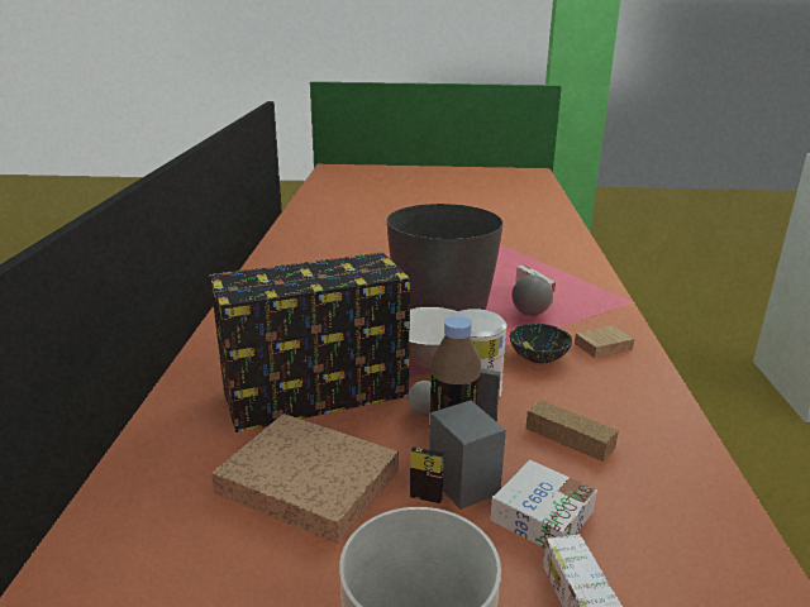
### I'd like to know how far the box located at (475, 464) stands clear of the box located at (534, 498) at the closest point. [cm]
1.2 cm

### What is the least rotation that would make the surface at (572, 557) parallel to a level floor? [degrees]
0 degrees

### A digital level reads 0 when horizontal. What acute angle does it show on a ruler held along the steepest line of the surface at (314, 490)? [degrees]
0 degrees

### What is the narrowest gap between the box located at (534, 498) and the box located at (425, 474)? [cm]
5.4 cm

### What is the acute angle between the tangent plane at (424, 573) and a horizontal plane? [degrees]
89 degrees

